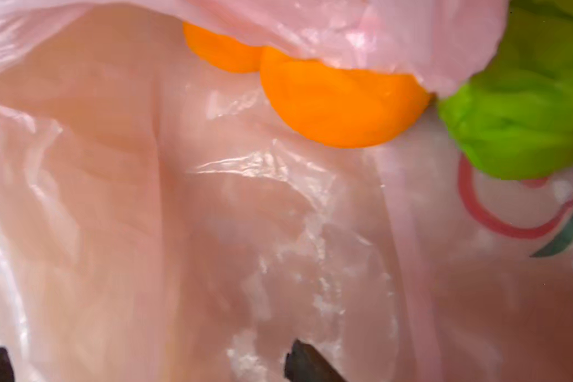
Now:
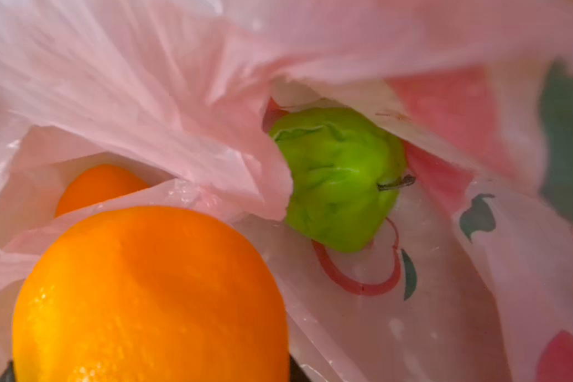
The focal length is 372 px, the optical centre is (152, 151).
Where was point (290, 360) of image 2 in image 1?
on the gripper
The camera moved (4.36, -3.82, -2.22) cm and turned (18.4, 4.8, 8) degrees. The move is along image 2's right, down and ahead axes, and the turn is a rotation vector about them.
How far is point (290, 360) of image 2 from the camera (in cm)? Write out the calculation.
Match in image 1: it moves with the camera, so can't triangulate
Estimated depth: about 8.2 cm
